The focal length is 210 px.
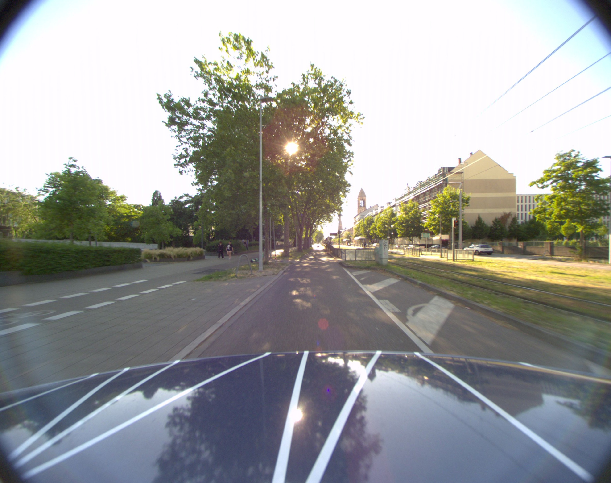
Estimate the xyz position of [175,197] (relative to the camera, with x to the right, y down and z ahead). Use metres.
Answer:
(-27.14, -9.71, 44.46)

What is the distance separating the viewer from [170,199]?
44.7m

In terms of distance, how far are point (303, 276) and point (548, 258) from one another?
27.7 m

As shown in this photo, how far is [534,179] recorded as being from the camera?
67.3 feet

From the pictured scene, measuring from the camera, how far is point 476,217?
4547 centimetres

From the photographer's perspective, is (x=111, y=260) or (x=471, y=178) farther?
(x=471, y=178)

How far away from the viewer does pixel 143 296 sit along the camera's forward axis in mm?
6386

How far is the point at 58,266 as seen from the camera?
7992mm

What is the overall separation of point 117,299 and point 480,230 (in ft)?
179

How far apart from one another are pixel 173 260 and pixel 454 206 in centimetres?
4380

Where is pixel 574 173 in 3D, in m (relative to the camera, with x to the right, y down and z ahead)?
(22.27, -5.83, 17.81)

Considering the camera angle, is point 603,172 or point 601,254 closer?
point 603,172

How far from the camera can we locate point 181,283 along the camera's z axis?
828 cm

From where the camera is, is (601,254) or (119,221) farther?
(119,221)

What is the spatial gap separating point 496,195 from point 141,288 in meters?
60.5

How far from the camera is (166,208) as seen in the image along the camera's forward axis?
3116 centimetres

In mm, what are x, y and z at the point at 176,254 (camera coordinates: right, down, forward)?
(-9422, 751, 15557)

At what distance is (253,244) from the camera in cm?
3712

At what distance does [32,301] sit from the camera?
5.75 m

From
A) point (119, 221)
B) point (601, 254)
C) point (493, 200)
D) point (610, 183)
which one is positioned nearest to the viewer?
point (610, 183)

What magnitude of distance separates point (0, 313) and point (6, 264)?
379 cm

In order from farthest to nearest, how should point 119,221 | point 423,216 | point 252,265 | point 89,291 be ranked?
point 423,216, point 119,221, point 252,265, point 89,291

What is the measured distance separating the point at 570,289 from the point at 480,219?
4452 cm
